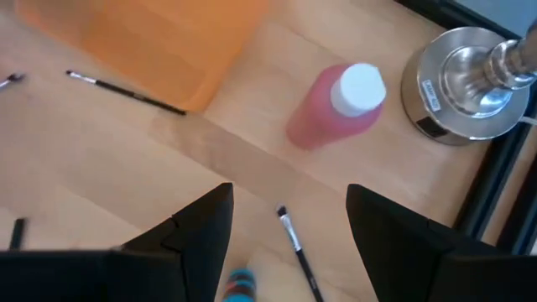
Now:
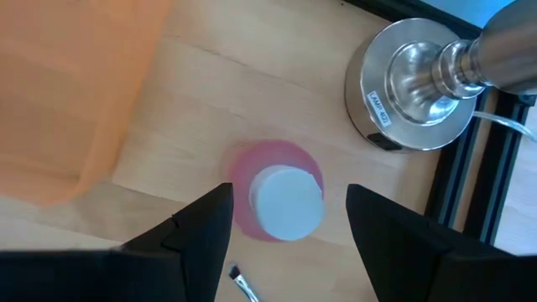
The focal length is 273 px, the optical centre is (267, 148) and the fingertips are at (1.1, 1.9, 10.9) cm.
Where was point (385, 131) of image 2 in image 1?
[434, 114]
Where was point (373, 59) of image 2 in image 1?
[430, 57]
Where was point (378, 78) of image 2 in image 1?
[433, 73]
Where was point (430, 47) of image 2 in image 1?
[482, 49]
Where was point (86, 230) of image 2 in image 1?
[177, 147]
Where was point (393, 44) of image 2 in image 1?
[449, 46]
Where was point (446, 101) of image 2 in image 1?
[498, 94]
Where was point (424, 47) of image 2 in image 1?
[477, 49]
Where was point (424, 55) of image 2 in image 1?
[477, 55]
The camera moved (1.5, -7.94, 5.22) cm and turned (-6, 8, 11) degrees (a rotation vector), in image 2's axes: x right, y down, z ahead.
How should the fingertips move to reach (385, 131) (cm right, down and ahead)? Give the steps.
Match in image 1: (434, 114)
Lens distortion: small
Corrected for the turn = (434, 114) rotated by (6, -8, -11) degrees = (377, 61)
Disparity in y = 61 - 131 = -70 px
Pixels from centre = 61 - 148 = -87 px
Depth = (focal length * move down - pixels from centre * move ahead) / disparity = (273 * (-7.94) - (-87) * 5.22) / (-70) = (-2167.62 - (-454.14)) / (-70) = -1713.48 / (-70) = 24.5 cm
Right of the camera = (x - centre x) * depth / focal length = (385 - 267) * 24.5 / 273 = 10.6 cm
Down from the camera = (y - centre y) * depth / focal length = (131 - 148) * 24.5 / 273 = -1.5 cm
From the fingertips = (right, down, depth) - fingertips = (10.6, -1.5, 24.5) - (1.1, 1.9, 10.9) = (9.5, -3.4, 13.6) cm
Would closing now pinch that exact spot? no
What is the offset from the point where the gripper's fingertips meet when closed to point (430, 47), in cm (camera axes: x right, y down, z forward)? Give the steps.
Match in image 1: (482, 49)
Lens distortion: small
Corrected for the turn = (482, 49) rotated by (6, -8, -11) degrees = (411, -9)
Disparity in y = -9 - 47 = -56 px
Pixels from centre = -9 - 148 = -157 px
Depth = (focal length * move down - pixels from centre * move ahead) / disparity = (273 * (-7.94) - (-157) * 5.22) / (-56) = (-2167.62 - (-819.54)) / (-56) = -1348.08 / (-56) = 24.1 cm
Right of the camera: about 14.5 cm
Down from the camera: about -9.1 cm
From the fingertips = (right, down, depth) - fingertips = (14.5, -9.1, 24.1) - (1.1, 1.9, 10.9) = (13.4, -11.0, 13.2) cm
Would closing now pinch that exact spot? no
